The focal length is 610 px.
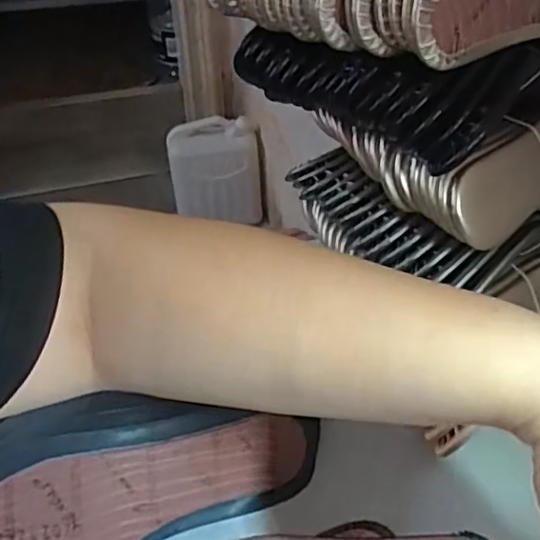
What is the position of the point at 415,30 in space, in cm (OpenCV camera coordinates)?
(7.3, -12.0, 28.7)

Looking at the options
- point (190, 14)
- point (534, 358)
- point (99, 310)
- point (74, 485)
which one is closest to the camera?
point (534, 358)

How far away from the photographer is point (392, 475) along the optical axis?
19.74 inches

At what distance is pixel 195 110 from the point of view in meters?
2.27

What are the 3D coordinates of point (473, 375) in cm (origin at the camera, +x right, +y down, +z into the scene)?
(7.7, 3.9, 22.8)

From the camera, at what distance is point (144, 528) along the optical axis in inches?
17.51

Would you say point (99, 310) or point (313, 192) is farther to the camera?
point (313, 192)

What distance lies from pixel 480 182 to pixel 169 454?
282 mm

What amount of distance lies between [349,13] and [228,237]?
146 mm

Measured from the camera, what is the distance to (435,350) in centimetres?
23.3

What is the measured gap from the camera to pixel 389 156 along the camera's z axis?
39.6cm

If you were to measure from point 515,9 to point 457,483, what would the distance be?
1.182 feet

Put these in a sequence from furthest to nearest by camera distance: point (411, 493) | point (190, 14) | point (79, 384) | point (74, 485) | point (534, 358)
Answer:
point (190, 14) → point (411, 493) → point (74, 485) → point (79, 384) → point (534, 358)

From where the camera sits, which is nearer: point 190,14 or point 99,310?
point 99,310

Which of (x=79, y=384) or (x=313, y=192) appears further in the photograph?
(x=313, y=192)

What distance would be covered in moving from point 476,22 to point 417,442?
33.2 centimetres

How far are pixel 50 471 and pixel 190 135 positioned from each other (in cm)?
153.3

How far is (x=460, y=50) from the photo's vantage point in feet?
1.01

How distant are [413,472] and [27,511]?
0.901ft

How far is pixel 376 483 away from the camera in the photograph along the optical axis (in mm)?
504

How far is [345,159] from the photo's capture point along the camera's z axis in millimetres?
496

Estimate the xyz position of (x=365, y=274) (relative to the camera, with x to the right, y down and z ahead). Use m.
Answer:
(0.043, 0.002, 0.270)

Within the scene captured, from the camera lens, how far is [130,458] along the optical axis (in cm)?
43.8
